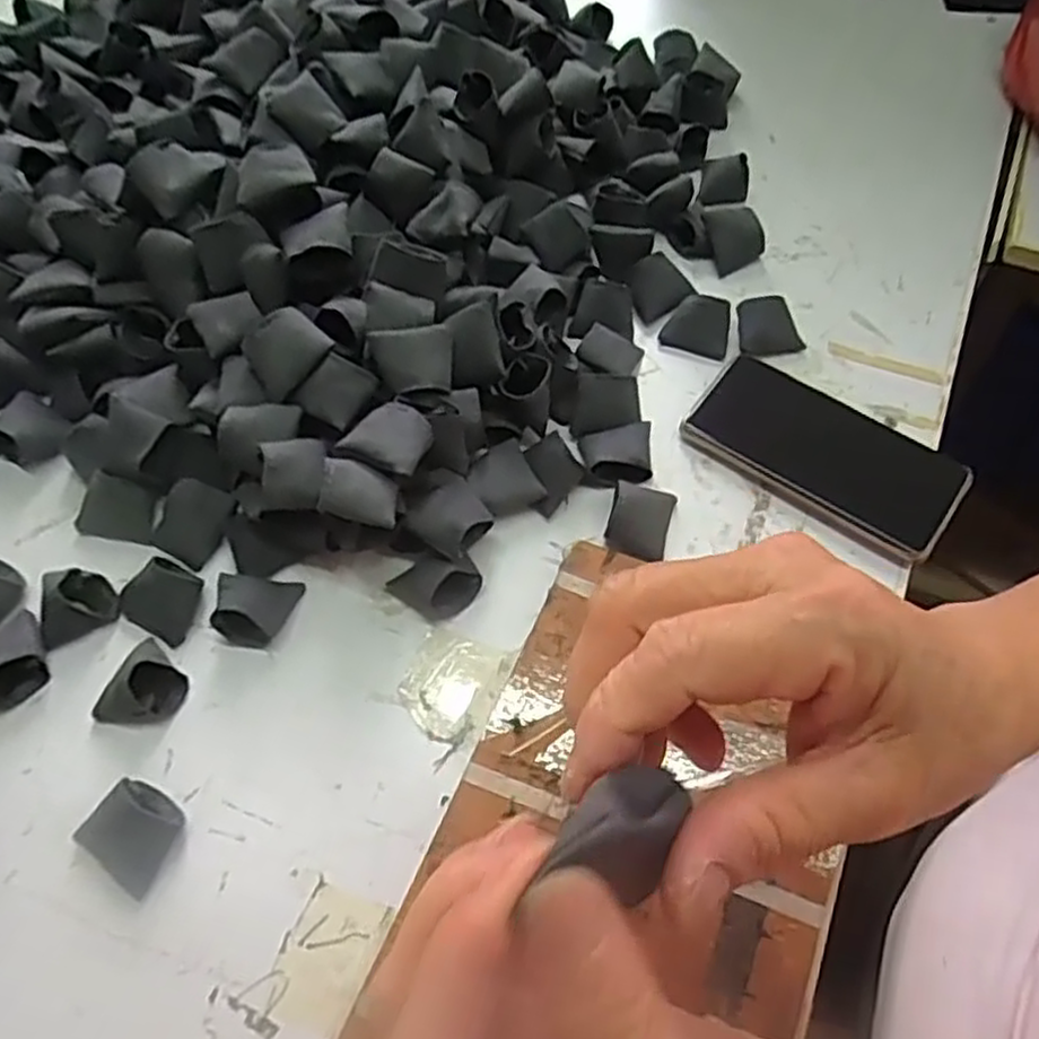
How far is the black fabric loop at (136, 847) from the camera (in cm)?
37.7
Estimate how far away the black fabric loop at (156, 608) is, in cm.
43.0
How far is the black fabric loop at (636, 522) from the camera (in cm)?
46.0
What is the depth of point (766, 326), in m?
0.517
